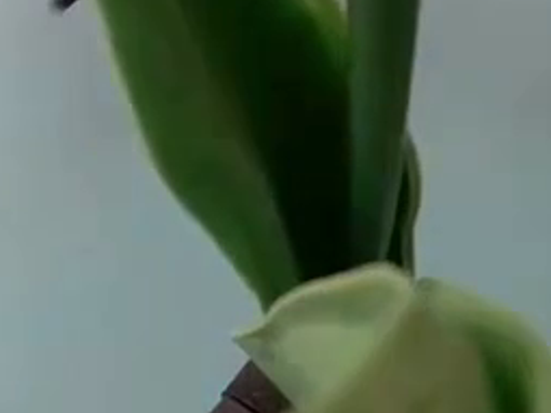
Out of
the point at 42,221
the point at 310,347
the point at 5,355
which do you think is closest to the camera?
the point at 310,347

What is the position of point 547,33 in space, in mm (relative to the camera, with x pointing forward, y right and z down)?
(459, 178, -113)

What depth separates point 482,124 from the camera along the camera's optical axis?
1.393 feet

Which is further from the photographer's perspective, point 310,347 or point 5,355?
point 5,355

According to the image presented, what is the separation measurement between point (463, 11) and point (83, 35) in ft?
0.833

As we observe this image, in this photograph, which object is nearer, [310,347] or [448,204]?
[310,347]

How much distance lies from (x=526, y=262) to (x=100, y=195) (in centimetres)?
24.2

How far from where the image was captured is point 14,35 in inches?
18.46

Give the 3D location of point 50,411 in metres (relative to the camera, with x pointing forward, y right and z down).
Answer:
(0.345, -0.112, 0.102)

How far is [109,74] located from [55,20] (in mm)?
64

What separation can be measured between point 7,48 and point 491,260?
1.096 ft

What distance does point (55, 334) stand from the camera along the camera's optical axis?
1.197 feet

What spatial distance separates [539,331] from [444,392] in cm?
31.0

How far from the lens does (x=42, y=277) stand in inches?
15.00

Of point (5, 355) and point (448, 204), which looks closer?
point (5, 355)

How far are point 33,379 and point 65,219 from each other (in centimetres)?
9.3

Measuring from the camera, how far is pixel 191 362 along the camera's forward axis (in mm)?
356

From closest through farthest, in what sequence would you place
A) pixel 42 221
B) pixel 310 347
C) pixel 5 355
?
pixel 310 347 < pixel 5 355 < pixel 42 221

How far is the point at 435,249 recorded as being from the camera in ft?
1.263

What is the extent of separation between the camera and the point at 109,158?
0.419 m

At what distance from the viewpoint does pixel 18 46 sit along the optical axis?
18.29 inches

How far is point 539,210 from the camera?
395 millimetres

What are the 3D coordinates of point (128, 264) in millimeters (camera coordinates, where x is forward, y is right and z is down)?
(384, -81, 32)
